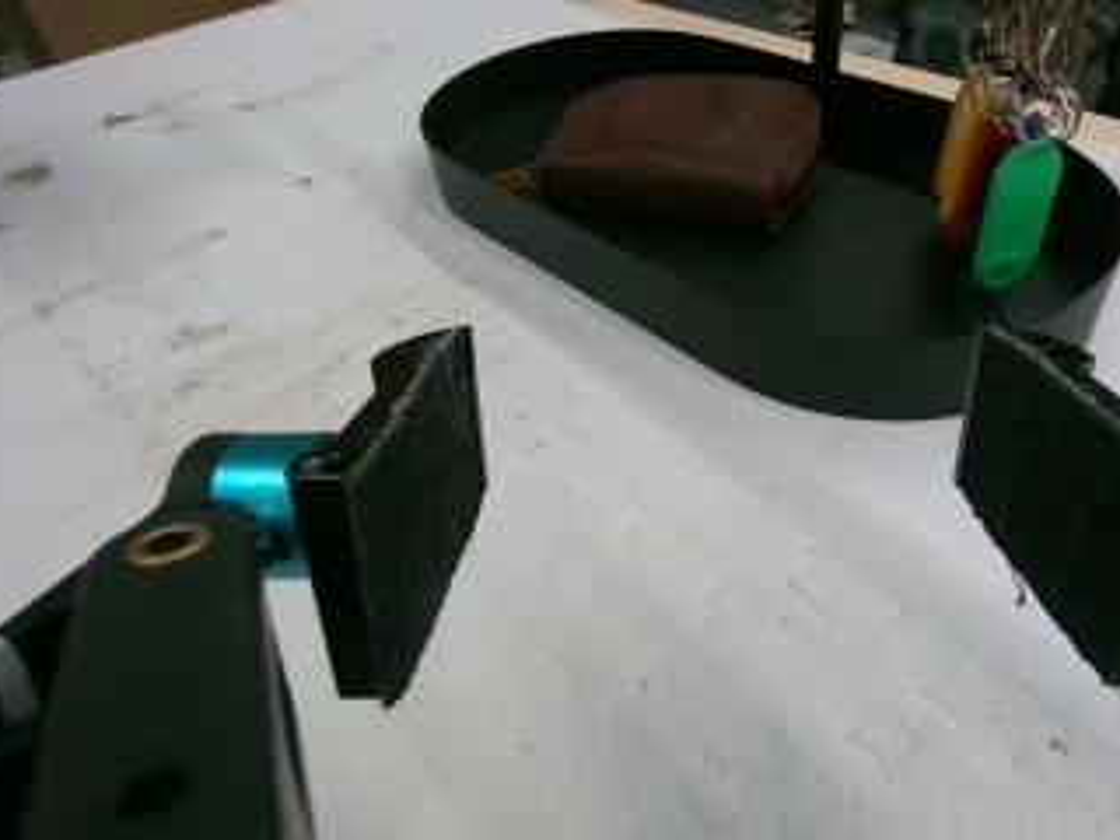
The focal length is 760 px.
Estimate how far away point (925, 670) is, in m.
0.164
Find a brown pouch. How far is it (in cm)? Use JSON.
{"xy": [684, 148], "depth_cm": 28.9}
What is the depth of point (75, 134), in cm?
41.6
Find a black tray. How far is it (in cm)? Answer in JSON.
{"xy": [834, 309], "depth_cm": 25.6}
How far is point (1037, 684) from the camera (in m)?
0.160
